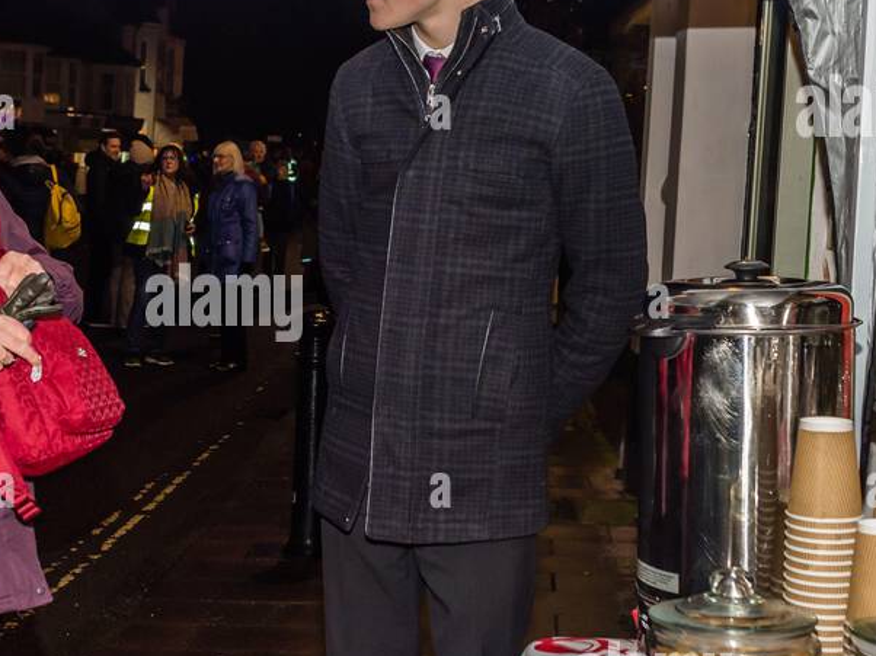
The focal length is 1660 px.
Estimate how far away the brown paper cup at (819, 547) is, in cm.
266.8
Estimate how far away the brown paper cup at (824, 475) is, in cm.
269.5
